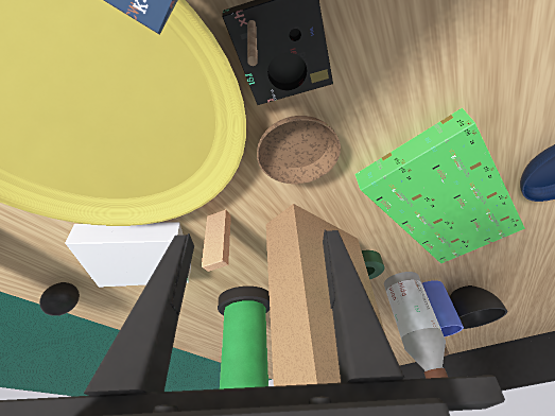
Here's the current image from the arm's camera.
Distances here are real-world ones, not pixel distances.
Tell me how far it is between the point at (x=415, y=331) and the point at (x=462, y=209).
8.5 inches
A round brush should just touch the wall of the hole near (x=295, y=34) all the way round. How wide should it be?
0.3 inches
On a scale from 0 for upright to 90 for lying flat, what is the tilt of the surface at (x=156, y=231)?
0°
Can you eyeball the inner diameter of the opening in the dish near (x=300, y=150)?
2.9 inches
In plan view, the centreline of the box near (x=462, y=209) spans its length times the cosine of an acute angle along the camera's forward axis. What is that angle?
40°
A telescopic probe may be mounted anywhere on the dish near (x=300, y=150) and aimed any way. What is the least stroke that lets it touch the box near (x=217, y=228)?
3.3 inches
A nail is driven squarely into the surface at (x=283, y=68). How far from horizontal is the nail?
90°
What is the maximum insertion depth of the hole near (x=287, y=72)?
0.4 inches
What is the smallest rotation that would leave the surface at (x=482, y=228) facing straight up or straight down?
0°
